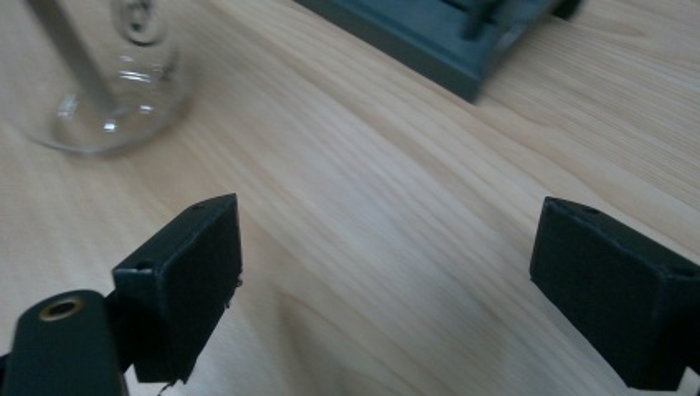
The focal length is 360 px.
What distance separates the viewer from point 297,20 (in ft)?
0.673

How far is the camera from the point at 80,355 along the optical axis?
4.8cm

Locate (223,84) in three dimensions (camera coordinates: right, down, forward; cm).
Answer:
(-6.2, -5.5, 17.5)

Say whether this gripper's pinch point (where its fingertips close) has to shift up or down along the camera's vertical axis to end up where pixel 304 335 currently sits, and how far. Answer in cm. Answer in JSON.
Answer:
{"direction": "down", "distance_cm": 3.6}

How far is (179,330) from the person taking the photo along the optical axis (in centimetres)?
6.4

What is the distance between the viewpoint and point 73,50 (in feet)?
0.446

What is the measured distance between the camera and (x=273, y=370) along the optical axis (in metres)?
0.105

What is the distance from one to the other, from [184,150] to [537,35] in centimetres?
18.8

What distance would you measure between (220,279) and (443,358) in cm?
6.9

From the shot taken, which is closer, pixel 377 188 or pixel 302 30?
pixel 377 188

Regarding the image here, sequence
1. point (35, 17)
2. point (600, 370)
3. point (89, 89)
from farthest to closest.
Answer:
point (89, 89), point (35, 17), point (600, 370)

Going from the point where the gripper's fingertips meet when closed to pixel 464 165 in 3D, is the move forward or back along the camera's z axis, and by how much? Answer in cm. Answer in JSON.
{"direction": "forward", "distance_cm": 3.2}

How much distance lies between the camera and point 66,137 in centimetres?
15.8

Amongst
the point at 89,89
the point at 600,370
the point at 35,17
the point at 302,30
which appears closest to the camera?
the point at 600,370

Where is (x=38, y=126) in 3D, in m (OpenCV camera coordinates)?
(-0.142, -0.033, 0.163)

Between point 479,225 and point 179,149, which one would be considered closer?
point 479,225

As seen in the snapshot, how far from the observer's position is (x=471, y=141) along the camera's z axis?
15.1 cm

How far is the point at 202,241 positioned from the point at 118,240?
8.1cm

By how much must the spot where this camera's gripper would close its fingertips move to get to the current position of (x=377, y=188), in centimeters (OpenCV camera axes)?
(0.2, -1.0, 2.7)

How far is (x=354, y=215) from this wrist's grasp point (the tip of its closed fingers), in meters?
0.022

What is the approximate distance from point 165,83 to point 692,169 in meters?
0.233

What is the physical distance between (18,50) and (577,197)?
0.286m

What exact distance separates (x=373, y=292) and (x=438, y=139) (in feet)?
0.237

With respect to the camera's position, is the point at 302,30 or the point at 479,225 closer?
the point at 479,225

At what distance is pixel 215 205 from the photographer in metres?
0.082

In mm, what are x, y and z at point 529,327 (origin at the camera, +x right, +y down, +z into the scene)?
(55, 40, 110)

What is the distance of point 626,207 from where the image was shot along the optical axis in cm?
13.2
